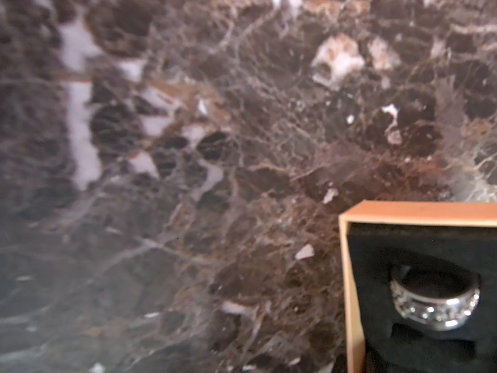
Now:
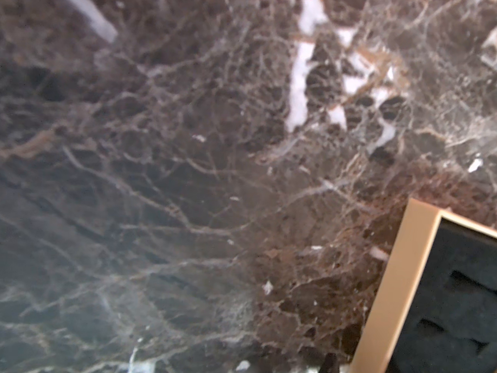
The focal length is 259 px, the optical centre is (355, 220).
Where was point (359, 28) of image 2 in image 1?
[149, 58]
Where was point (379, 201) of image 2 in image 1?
[220, 251]
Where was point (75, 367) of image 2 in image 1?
out of view
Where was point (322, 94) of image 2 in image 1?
[116, 140]
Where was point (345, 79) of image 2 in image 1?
[143, 119]
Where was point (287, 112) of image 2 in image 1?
[73, 168]
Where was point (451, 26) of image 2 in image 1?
[268, 46]
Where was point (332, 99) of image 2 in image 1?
[131, 146]
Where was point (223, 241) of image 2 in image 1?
[21, 330]
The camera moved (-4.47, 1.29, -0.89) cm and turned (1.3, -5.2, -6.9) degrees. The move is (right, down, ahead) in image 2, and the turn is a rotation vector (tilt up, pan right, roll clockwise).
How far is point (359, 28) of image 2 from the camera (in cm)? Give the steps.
Match in image 1: (149, 58)
Lens distortion: small, but non-square pixels can throw off triangulation
Estimated depth ≈ 8.3 cm
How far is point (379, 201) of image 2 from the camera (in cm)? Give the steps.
Match in image 1: (220, 251)
Lens distortion: small
Without the rotation = (220, 251) rotated by (-1.3, 5.2, 6.9) degrees = (245, 241)
Disparity in x = 245 - 379 = -134 px
Pixels from centre = 245 - 355 = -110 px
Depth = (focal length * move right - pixels from centre * move ahead) / disparity = (259 * (-4.47) - (-110) * (-0.89)) / (-134) = (-1157.73 - 97.9) / (-134) = -1255.63 / (-134) = 9.4 cm
